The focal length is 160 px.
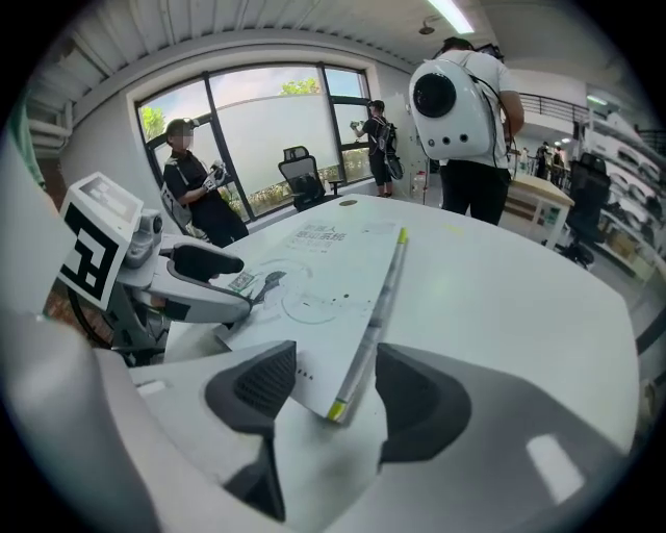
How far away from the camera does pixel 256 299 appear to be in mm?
163

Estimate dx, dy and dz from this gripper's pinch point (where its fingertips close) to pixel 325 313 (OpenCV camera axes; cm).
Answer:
(-0.2, -0.9, 3.2)

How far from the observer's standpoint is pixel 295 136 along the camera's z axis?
184.2cm

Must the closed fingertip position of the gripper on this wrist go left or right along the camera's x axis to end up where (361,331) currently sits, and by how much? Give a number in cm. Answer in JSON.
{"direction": "right", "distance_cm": 2.7}

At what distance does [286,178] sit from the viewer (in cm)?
166.9

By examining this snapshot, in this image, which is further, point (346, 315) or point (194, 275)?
point (194, 275)

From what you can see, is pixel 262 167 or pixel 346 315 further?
pixel 262 167

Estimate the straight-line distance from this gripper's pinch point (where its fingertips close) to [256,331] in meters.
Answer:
0.071

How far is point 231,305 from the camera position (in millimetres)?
125

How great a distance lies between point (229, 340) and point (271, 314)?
0.049 metres

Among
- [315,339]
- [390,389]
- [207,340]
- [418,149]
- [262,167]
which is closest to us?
[390,389]

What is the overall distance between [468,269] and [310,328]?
0.665 ft

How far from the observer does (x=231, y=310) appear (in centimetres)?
12.6

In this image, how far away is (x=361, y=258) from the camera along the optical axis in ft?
0.609

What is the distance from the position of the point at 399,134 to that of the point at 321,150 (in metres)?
1.315

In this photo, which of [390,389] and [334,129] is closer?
[390,389]

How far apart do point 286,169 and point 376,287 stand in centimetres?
197.7

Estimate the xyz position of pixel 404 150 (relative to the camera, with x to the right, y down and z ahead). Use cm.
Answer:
(115.4, -191.9, 215.2)

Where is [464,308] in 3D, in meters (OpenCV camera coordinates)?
(0.129, 0.044, 0.127)

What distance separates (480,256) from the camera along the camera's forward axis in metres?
0.177

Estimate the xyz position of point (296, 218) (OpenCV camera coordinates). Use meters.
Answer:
(-0.120, -0.143, 0.458)

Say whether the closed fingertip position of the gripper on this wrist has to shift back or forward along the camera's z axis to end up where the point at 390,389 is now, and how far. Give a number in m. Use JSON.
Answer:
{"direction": "back", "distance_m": 0.036}

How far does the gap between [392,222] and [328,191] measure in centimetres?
240.2

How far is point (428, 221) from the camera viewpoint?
286 millimetres

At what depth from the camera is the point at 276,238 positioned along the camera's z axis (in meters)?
0.361

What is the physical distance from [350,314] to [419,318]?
6.9 cm

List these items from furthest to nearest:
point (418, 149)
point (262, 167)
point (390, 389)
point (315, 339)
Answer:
point (418, 149), point (262, 167), point (315, 339), point (390, 389)
